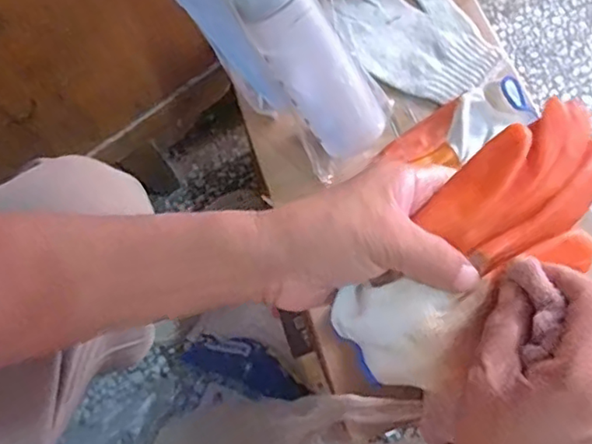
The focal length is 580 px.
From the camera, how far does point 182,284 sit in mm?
301

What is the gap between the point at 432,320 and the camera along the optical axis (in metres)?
0.298

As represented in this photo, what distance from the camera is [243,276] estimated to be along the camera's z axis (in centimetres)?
29.7

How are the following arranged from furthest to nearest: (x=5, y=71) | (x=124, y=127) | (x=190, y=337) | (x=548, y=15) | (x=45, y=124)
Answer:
(x=548, y=15) → (x=190, y=337) → (x=124, y=127) → (x=45, y=124) → (x=5, y=71)

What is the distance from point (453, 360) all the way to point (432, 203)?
0.081 meters

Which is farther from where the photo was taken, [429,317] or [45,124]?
[45,124]

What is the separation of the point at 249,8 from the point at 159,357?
0.519m

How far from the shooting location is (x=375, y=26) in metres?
0.622

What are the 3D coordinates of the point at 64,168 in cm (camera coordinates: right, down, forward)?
(-16.2, -3.9, 41.0)

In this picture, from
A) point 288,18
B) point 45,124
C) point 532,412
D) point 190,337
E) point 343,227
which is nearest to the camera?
point 532,412

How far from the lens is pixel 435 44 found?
23.96 inches

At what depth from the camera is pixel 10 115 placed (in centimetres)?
55.5

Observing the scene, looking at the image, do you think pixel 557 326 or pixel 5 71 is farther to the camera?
pixel 5 71

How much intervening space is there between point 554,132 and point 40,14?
43.3cm

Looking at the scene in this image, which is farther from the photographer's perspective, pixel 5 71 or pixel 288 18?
pixel 5 71

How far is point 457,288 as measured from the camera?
0.295 meters

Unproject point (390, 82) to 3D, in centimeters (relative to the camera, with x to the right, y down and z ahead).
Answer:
(10.0, -14.8, 59.9)

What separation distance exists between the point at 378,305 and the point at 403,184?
0.064m

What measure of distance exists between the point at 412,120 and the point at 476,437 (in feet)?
1.302

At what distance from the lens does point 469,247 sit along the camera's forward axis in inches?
11.67

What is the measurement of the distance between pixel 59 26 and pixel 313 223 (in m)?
0.374

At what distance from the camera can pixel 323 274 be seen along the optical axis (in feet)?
0.944

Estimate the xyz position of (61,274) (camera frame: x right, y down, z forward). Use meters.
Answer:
(-0.117, 0.026, 0.297)
